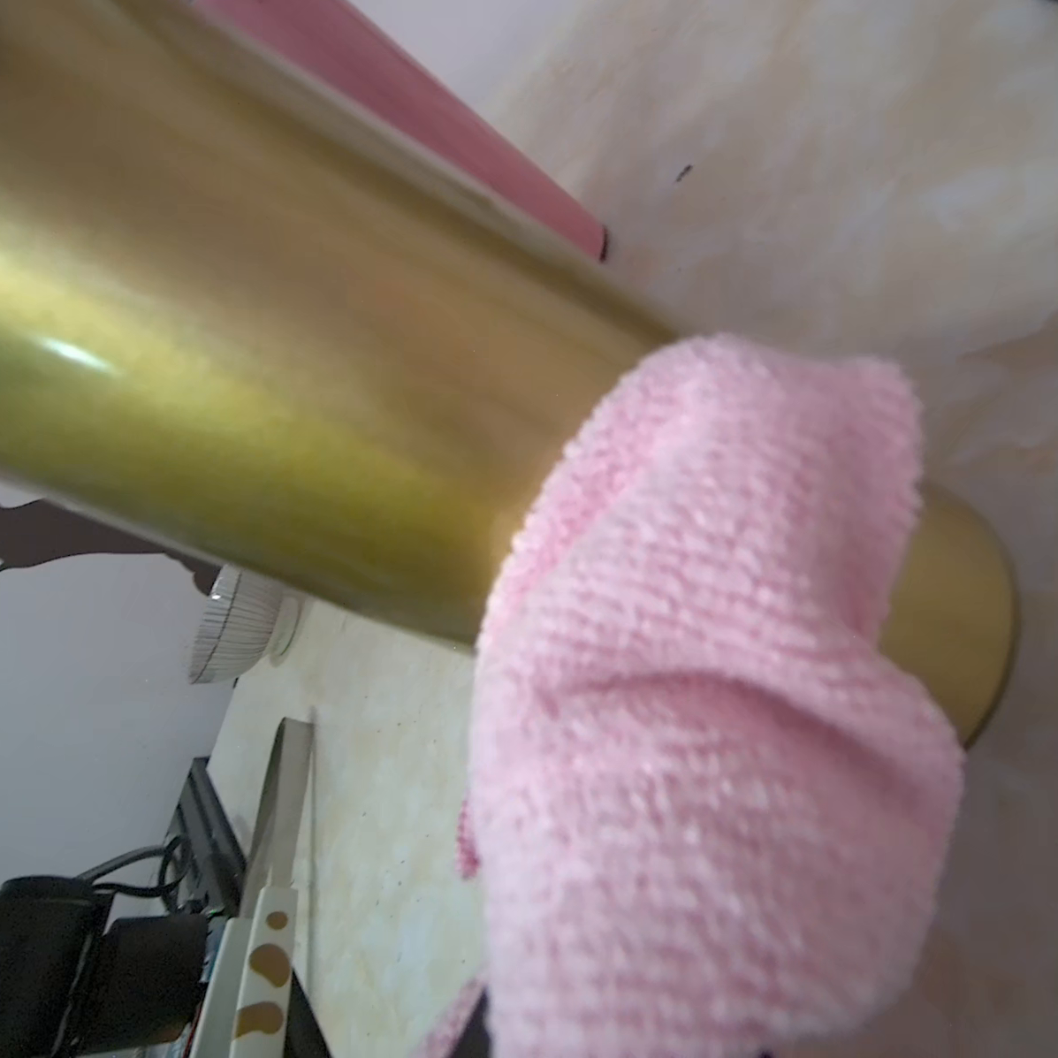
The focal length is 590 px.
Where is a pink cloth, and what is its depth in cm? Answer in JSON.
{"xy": [699, 686], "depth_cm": 5.4}
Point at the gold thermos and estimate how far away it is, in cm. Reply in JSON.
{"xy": [195, 366], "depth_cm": 6.8}
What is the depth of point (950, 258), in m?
0.175
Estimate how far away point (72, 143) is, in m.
0.064
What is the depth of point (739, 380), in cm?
6.4
